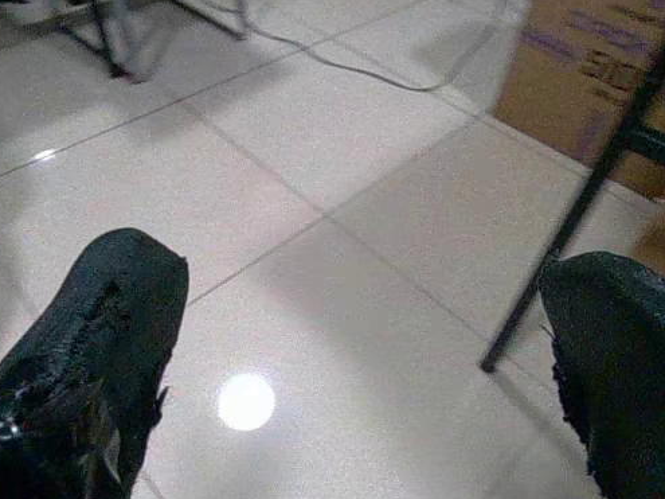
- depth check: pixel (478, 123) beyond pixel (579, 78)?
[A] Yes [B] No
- [A] Yes
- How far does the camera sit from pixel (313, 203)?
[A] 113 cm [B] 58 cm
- [A] 113 cm
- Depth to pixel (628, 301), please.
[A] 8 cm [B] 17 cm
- [A] 8 cm
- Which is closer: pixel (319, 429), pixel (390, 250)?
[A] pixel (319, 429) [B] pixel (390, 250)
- [A] pixel (319, 429)
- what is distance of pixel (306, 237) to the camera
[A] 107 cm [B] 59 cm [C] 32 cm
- [A] 107 cm
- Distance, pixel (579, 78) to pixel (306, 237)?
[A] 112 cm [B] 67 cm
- [B] 67 cm
